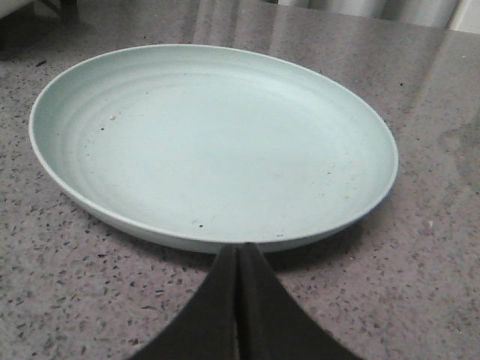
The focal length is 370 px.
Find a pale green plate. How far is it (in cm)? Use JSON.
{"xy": [211, 135], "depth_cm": 23.8}
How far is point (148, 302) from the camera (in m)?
0.14
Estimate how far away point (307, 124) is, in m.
0.26
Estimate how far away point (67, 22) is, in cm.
36.9
